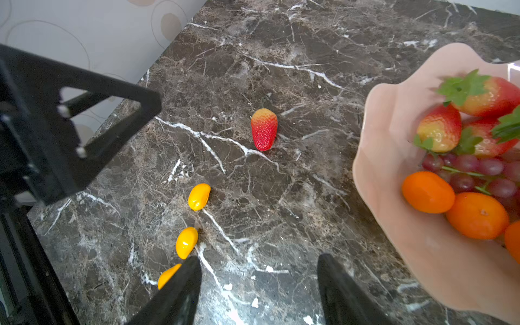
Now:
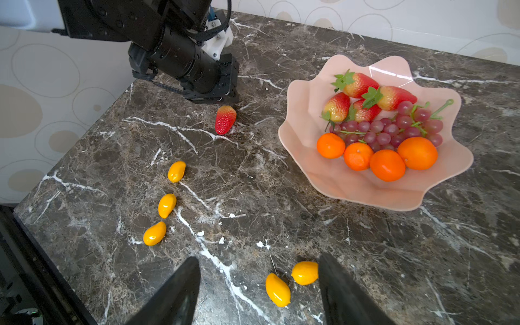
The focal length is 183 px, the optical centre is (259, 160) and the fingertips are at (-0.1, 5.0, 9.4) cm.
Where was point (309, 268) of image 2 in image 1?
out of view
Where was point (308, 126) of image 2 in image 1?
[389, 154]
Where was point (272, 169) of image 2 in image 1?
[326, 209]
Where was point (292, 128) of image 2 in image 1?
[368, 157]
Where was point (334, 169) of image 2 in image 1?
[430, 231]
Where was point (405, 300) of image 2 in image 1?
out of view
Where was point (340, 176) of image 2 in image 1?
[444, 246]
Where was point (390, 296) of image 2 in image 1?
out of view
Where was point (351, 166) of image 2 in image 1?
[464, 231]
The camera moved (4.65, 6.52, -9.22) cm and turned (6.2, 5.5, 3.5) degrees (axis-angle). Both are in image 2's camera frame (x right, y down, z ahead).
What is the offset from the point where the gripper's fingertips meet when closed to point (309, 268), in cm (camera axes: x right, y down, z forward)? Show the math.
Same point in image 1: out of view, so can't triangulate
Depth: about 24.3 cm
Right of the camera: about 6.7 cm
Down from the camera: about 13.5 cm
Offset = (right, down, depth) - fingertips = (6.7, 13.5, 24.3) - (-0.1, 5.0, 9.4) = (6.8, 8.5, 14.9) cm
Would the fingertips close on that exact spot? no
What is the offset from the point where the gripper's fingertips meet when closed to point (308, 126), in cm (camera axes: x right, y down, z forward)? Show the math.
Same point in image 1: (389, 154)
Lens distortion: small
With the camera's turn undone = (389, 154) rotated by (-6.2, -5.5, -3.5) degrees = (364, 167)
Parallax in x = 364 - 308 = 56 px
Pixels from centre = 364 - 259 = 105 px
Depth = (focal length * move right - pixels from centre * move ahead) / parallax = (183 * 4.65 - 105 * (-9.22)) / 56 = (850.95 - (-968.1)) / 56 = 1819.05 / 56 = 32.5 cm
Right of the camera: about 8.7 cm
Down from the camera: about -5.6 cm
Offset = (right, down, depth) - fingertips = (8.7, -5.6, 32.5) - (-0.1, 5.0, 9.4) = (8.8, -10.6, 23.1) cm
Would the fingertips close on that exact spot? no
